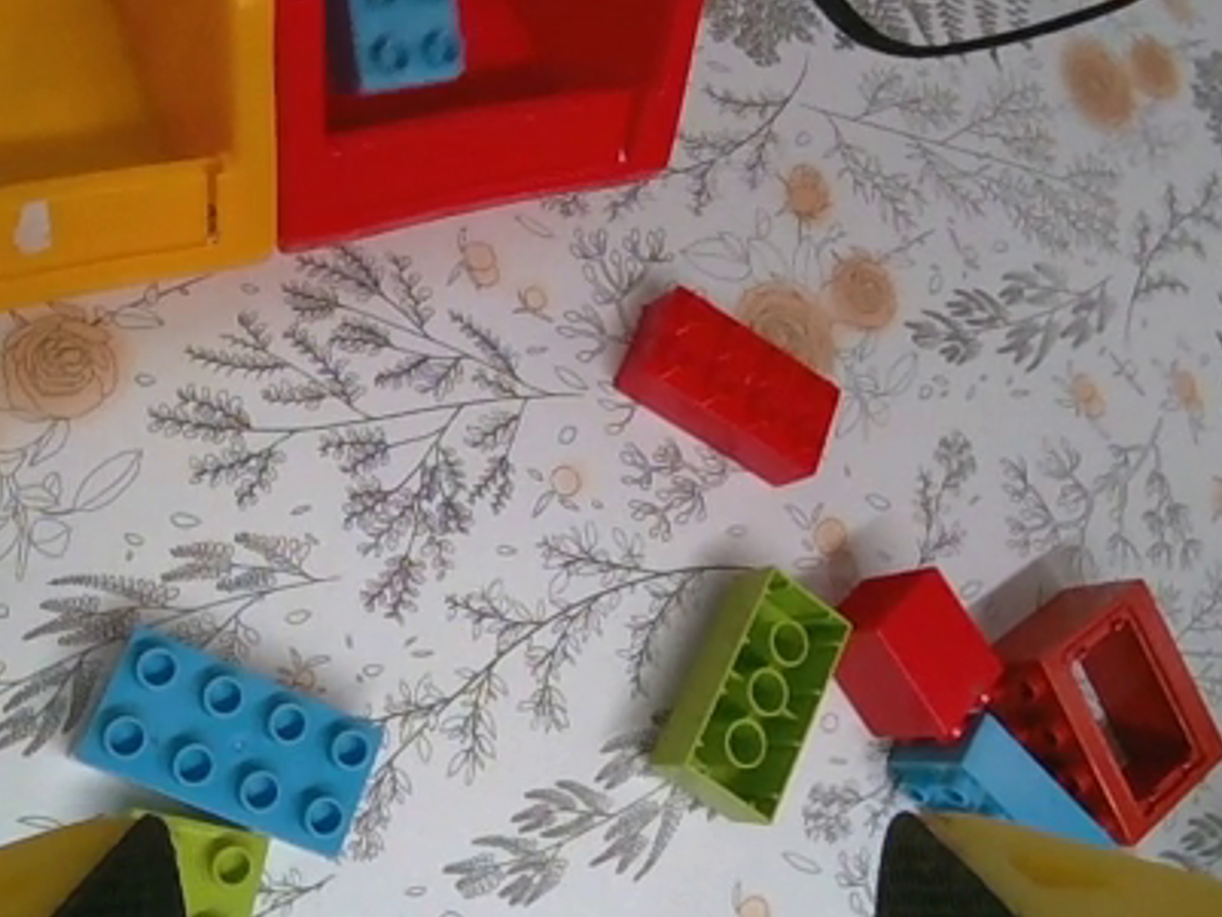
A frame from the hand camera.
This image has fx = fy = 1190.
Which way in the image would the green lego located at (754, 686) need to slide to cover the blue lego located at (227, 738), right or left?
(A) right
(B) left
(B) left
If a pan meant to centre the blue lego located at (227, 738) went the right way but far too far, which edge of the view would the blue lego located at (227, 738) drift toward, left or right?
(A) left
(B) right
(B) right
